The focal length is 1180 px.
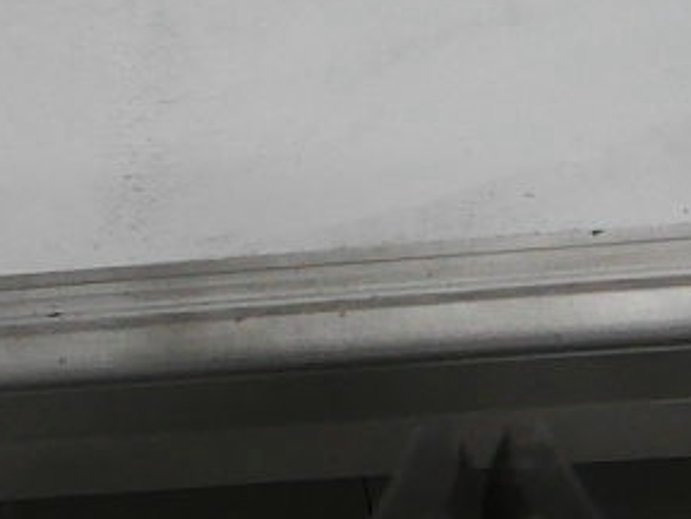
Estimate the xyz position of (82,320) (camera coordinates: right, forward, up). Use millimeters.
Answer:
(-46, 219, -11)

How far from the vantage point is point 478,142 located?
0.675 ft

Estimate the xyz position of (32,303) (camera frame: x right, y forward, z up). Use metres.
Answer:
(-0.055, 0.221, -0.008)

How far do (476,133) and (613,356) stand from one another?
45 millimetres

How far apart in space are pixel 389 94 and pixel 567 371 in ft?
0.188

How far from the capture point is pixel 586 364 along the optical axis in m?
0.199

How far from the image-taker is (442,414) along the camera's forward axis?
20.4cm

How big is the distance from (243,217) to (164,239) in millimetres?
15

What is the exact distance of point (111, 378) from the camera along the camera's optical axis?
0.710 ft

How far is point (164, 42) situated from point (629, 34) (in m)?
0.084

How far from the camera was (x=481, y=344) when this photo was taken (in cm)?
20.3

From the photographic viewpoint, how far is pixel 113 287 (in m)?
0.218

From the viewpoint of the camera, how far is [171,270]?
8.52 inches

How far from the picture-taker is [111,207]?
0.717 feet

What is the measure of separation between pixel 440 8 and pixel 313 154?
3.5cm

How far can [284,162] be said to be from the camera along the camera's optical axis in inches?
8.36

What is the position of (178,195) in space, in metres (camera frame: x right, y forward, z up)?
(-0.030, 0.216, 0.012)

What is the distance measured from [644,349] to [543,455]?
0.325 ft
